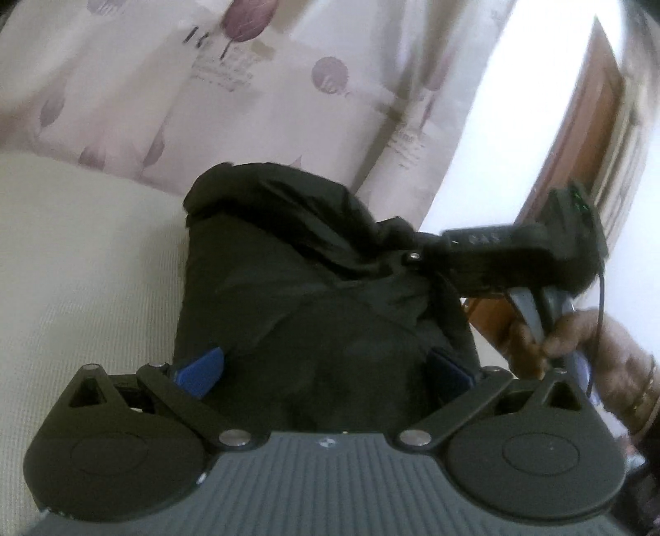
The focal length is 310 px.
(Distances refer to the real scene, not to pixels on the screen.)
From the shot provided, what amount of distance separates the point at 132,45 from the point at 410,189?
2.205 ft

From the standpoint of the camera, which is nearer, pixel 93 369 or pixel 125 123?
pixel 93 369

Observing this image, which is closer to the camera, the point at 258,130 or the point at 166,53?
the point at 166,53

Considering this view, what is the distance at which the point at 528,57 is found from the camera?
0.572 meters

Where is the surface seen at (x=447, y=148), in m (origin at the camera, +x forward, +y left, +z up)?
(0.661, -0.314, 0.305)

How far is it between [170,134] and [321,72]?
29.5 cm

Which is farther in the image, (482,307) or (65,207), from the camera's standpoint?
(482,307)

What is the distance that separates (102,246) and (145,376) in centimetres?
23.4

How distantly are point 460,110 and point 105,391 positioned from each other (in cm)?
80.6

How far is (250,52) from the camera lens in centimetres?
38.7

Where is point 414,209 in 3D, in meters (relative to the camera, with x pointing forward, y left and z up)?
(0.738, -0.239, 0.159)

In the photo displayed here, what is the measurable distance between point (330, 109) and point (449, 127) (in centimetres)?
30.5

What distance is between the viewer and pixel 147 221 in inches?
12.67

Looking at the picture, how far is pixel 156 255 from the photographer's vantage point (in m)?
0.281

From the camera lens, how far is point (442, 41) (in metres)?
0.455

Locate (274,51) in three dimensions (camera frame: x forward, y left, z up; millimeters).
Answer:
(413, 76, 372)

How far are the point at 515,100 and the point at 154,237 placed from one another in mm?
946

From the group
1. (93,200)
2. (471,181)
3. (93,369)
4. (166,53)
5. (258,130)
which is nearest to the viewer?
(93,369)

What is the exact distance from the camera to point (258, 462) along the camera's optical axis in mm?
51

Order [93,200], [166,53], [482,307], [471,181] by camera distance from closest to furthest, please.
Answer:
[93,200]
[166,53]
[471,181]
[482,307]

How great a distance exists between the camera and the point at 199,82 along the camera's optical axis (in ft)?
1.259

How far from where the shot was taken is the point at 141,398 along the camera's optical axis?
78 millimetres

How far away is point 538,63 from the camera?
588mm
